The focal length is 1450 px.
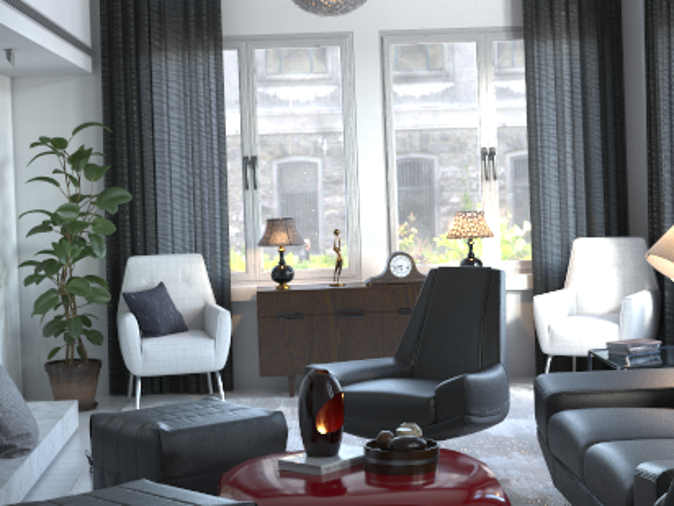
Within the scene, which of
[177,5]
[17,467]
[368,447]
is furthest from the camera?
[177,5]

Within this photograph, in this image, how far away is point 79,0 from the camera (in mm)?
7957

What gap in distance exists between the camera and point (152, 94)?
8.40 metres

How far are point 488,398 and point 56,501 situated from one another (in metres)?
2.23

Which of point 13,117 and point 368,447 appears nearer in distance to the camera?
point 368,447

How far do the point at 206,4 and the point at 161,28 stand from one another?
30cm

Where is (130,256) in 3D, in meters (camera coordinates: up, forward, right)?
(-0.02, 8.41, -1.20)

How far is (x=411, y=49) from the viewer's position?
339 inches

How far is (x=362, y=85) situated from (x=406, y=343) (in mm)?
2516

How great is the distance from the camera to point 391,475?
459cm

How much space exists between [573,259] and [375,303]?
1.23m

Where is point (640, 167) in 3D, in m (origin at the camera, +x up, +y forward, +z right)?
(0.51, 8.67, 1.82)

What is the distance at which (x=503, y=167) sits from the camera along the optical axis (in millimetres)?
8662

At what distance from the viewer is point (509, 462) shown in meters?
6.18

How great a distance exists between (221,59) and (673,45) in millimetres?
2562

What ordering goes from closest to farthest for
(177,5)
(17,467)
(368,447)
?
(368,447) < (17,467) < (177,5)

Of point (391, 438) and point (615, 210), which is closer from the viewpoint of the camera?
point (391, 438)

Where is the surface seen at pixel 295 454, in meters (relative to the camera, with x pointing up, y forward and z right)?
(-0.69, 5.00, -0.14)

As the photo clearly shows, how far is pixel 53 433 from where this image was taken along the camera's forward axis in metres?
6.59

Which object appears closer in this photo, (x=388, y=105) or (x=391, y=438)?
(x=391, y=438)

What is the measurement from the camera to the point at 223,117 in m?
8.41

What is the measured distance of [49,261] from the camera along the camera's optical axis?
8.03 m

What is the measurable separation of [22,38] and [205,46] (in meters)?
2.27
